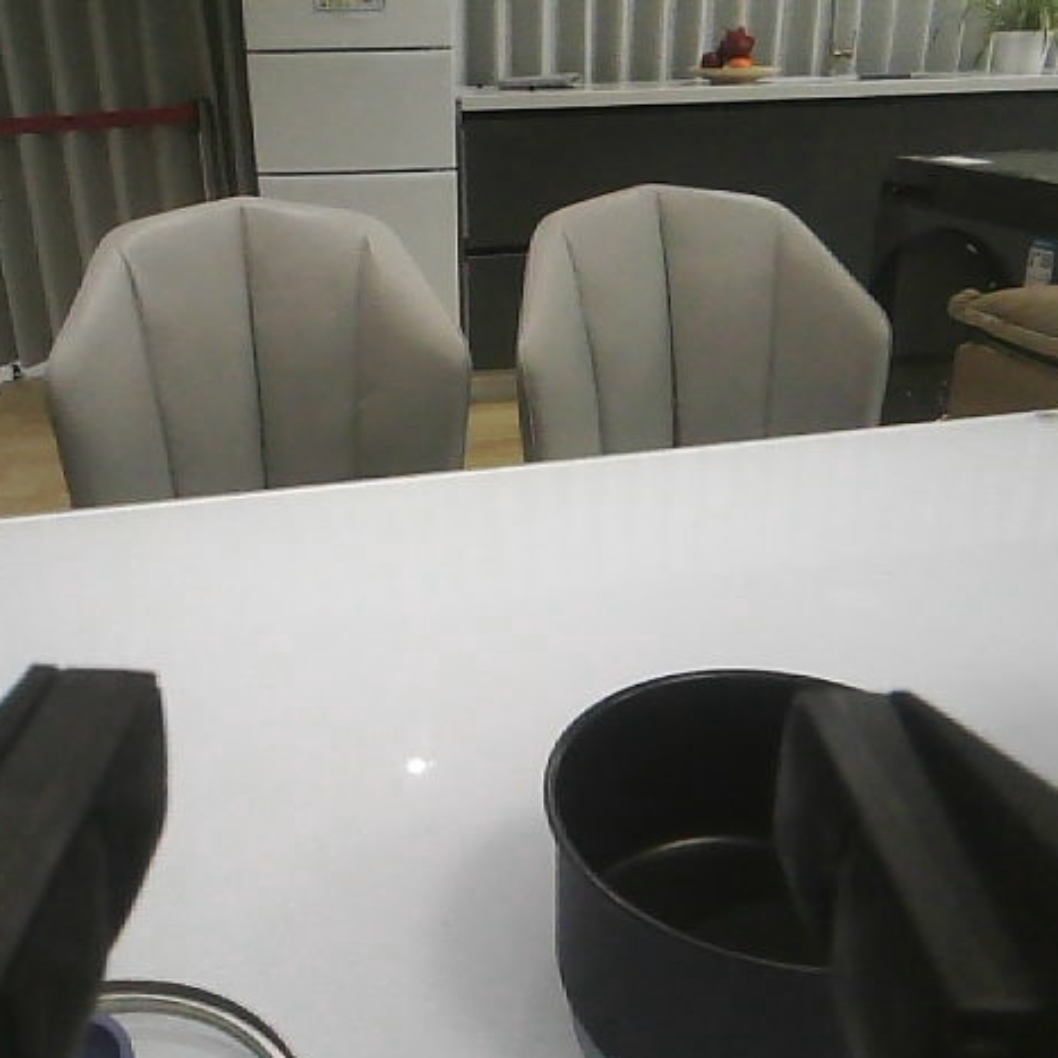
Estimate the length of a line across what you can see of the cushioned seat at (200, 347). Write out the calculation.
Physical size: about 41.5 cm
Endpoints: (51, 364), (450, 321)
Size in pixels = sqrt((450 - 51)^2 + (364 - 321)^2) = 401 px
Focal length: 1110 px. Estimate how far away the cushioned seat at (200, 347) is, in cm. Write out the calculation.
Distance from the camera = focal length * physical size / size in pixels = 1110 * 41.5 / 401 = 114.9 cm
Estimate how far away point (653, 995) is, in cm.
36.3
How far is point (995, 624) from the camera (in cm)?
69.3
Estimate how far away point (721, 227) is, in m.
1.358
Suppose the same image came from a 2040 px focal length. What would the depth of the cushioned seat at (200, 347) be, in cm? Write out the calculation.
Distance from the camera = focal length * physical size / size in pixels = 2040 * 41.5 / 401 = 211.1 cm
